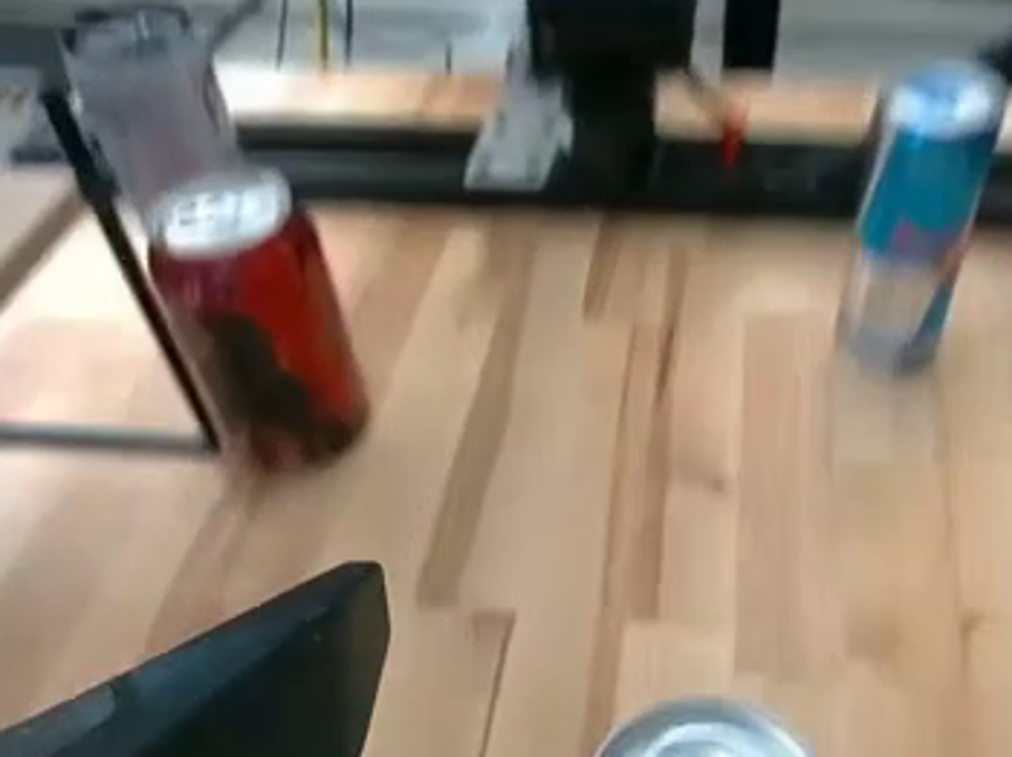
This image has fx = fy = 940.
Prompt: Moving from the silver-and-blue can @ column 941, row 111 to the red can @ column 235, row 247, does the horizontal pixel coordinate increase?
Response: no

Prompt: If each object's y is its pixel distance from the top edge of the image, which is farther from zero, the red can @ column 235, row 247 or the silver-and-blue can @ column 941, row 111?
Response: the red can

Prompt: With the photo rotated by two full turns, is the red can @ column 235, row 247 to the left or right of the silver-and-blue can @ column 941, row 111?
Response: left

